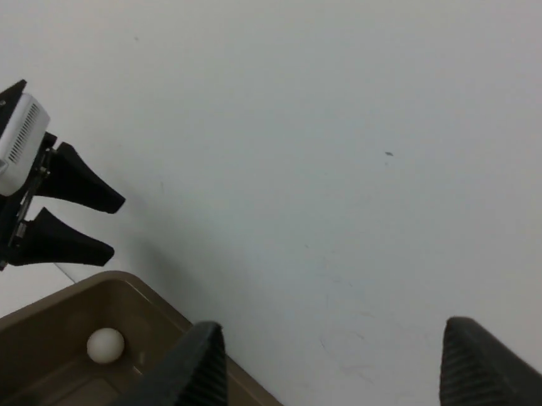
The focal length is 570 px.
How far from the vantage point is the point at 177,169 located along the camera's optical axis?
544 mm

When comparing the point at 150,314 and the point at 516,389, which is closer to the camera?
the point at 516,389

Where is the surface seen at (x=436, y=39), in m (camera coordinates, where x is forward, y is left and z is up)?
(0.340, -0.099, 0.099)

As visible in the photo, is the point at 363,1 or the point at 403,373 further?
the point at 403,373

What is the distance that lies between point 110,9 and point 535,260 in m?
0.42

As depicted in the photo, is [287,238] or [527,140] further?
[287,238]

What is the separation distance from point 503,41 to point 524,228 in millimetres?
114

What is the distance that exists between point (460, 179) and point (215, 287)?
0.29 m

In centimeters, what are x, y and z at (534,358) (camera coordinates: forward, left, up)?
(36.6, -17.5, -10.4)

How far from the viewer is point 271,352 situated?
0.55 metres

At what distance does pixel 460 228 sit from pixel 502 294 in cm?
5.1

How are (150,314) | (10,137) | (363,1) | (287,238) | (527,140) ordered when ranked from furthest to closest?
1. (150,314)
2. (287,238)
3. (10,137)
4. (363,1)
5. (527,140)

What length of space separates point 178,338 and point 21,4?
388 mm

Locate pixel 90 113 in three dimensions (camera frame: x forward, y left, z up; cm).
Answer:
(60.7, 18.4, 9.2)

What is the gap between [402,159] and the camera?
0.38 meters

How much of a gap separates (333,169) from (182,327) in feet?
0.92

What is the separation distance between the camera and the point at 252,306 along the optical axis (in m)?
0.54

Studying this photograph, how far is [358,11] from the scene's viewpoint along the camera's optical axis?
368 millimetres

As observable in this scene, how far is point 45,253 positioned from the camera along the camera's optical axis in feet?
1.50

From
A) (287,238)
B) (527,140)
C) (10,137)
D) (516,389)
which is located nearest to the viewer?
(516,389)

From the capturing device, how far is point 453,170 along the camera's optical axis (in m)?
0.36

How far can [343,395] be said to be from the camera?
503mm

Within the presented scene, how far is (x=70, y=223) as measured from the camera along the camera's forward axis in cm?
72.0
